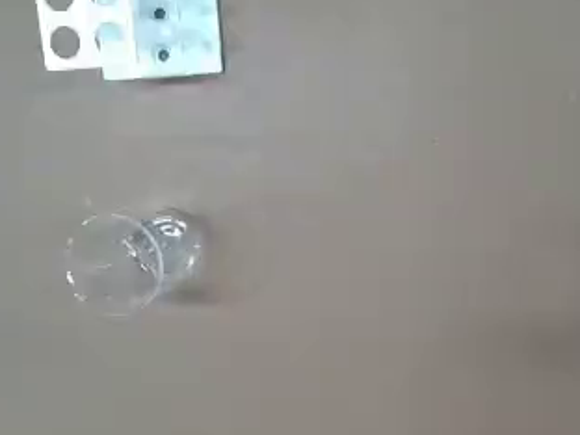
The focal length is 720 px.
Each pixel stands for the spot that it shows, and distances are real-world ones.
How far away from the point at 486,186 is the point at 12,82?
16.29 inches

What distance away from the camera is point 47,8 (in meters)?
0.547

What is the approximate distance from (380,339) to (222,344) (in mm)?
140

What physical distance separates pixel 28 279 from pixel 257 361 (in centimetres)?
22.1

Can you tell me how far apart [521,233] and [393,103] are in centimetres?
14.8

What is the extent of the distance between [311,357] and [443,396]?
0.391 ft

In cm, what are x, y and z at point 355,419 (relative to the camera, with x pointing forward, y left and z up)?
(61.9, -5.8, -17.7)

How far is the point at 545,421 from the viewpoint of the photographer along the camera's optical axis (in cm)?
57.9

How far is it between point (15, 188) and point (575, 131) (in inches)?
18.93

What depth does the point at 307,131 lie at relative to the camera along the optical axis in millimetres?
607

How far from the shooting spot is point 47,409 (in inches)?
27.11

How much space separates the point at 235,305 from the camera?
635mm

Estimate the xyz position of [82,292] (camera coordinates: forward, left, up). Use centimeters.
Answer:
(66.8, 18.3, -6.9)

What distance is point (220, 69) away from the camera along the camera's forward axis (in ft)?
2.021

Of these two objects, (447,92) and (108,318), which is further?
(108,318)

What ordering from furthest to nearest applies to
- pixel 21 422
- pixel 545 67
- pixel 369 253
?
pixel 21 422 → pixel 369 253 → pixel 545 67

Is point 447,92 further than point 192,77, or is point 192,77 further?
point 192,77

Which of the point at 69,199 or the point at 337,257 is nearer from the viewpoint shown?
the point at 337,257

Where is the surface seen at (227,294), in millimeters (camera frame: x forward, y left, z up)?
(636, 53, -68)

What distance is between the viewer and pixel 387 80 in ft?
1.928

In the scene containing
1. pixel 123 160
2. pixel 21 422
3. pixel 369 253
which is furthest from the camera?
pixel 21 422

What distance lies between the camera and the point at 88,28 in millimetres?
542

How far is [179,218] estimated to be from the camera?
63.9 cm
